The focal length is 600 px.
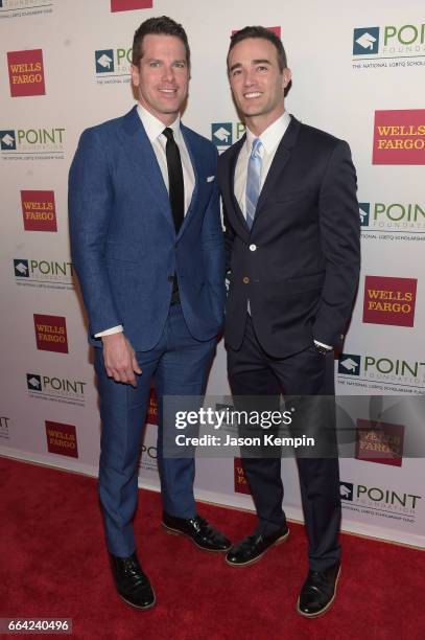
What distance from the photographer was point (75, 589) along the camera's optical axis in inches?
101

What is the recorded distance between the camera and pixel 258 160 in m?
2.32

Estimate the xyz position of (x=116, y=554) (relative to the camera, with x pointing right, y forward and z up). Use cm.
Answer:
(-41, 254, -99)

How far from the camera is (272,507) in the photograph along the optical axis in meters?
2.77

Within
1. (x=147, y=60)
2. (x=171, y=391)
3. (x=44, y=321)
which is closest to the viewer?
(x=147, y=60)

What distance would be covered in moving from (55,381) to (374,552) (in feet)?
6.39

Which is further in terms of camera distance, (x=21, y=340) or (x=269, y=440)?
(x=21, y=340)

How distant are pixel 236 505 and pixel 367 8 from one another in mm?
2412

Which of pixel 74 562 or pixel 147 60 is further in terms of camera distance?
pixel 74 562

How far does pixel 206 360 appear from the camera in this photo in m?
2.63

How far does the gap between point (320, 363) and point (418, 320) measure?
58cm

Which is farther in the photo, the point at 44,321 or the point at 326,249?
the point at 44,321

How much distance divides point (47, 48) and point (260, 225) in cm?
158

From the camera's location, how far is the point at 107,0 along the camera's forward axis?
2799mm

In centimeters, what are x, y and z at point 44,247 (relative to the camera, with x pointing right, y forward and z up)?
(-93, 331, 40)

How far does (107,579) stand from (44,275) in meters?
1.63

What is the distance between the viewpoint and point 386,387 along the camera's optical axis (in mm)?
2770

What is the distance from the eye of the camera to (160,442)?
9.08 ft

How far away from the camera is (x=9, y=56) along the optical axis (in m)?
3.08

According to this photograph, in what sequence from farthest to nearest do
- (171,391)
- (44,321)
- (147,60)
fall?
(44,321), (171,391), (147,60)

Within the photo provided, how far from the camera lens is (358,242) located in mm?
2193

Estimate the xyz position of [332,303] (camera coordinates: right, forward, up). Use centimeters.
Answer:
(44, 222, 6)

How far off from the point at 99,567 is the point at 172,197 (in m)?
1.66
